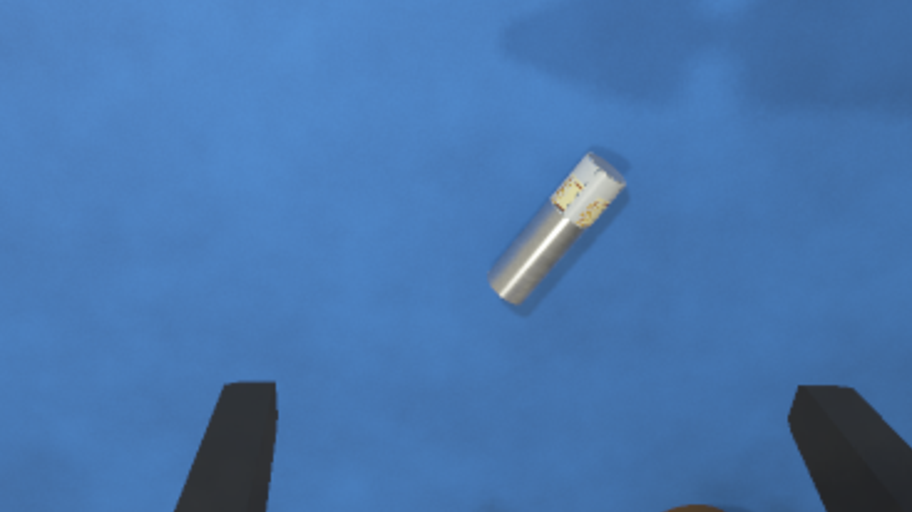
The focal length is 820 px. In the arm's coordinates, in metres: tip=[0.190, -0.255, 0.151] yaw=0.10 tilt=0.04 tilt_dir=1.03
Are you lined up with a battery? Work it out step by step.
Battery: at (555, 229)
Spot straight below the gripper: (449, 65)
Error right in the image ~ 0.033 m
Error up in the image ~ -0.045 m
Image right, in the arm's axes = (cos(yaw), sin(yaw)) = (cos(0.10), sin(0.10)) = (0.995, 0.100)
Image up, in the arm's axes = (-sin(yaw), cos(yaw)) = (-0.100, 0.995)
Move = error right * image right + error up * image up = 0.033 * (0.995, 0.100) + (-0.045) * (-0.100, 0.995) = (0.037, -0.041) m
New position = tip + move = (0.190, -0.255) + (0.037, -0.041) = (0.227, -0.296) m
Distance to move = sqrt(0.037**2 + (-0.041)**2) = 0.055 m
Lined up (within 0.02 m)? 0.055 >= 0.02, so no
